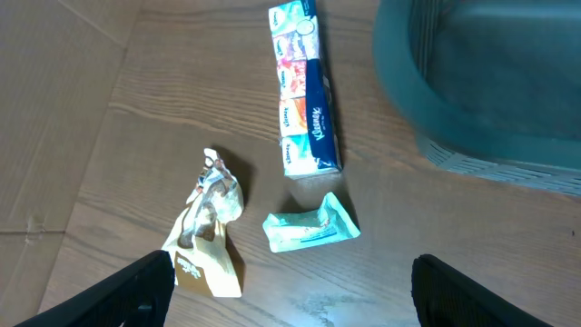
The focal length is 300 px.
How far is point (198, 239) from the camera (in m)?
0.42
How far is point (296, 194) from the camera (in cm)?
44.6
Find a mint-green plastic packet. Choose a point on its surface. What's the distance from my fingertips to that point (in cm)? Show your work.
Where the fingertips would meet: pixel (289, 268), depth ~ 9.5 cm
Mint-green plastic packet: pixel (297, 231), depth ~ 38.4 cm
Forward = object depth - fingertip depth = 38.4 - 9.5 = 28.9 cm
Right of the fingertips ~ 0.7 cm
Down from the fingertips ~ 5.4 cm
Total distance = sqrt(forward**2 + right**2 + down**2) = sqrt(28.9**2 + 0.7**2 + 5.4**2) = 29.4 cm
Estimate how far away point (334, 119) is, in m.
0.45
